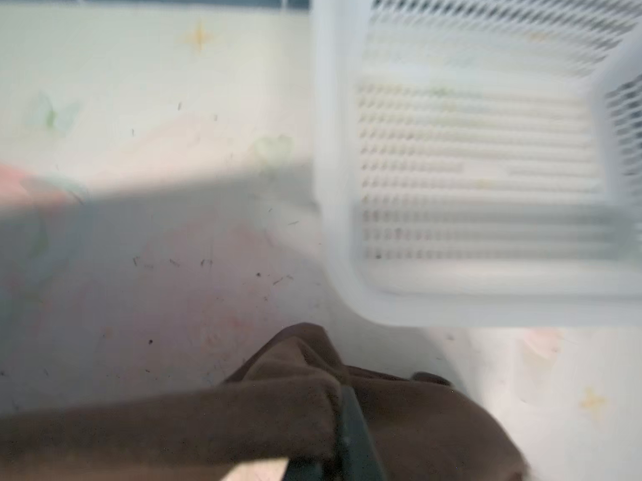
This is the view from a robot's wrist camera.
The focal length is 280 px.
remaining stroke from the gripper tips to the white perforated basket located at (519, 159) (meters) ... 0.24
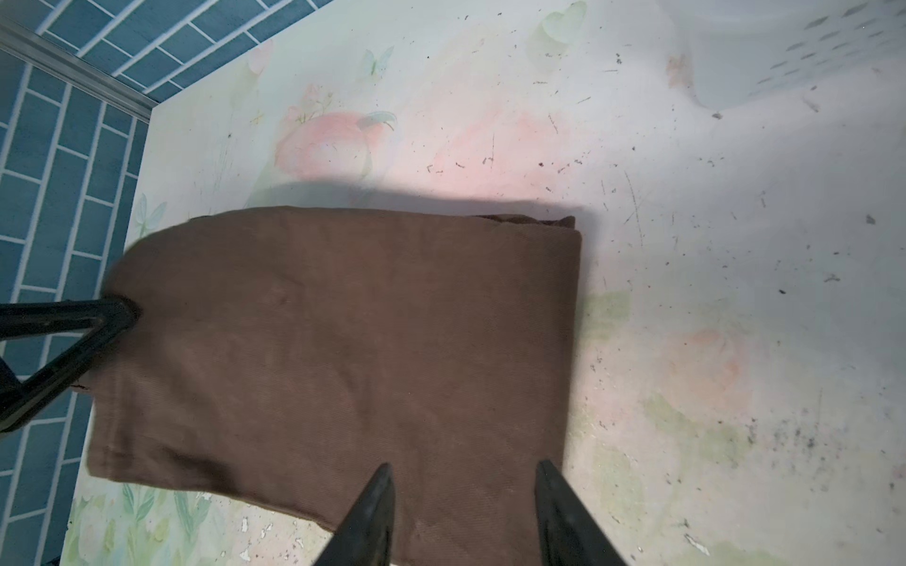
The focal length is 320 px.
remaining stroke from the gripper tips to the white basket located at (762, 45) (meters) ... 0.17
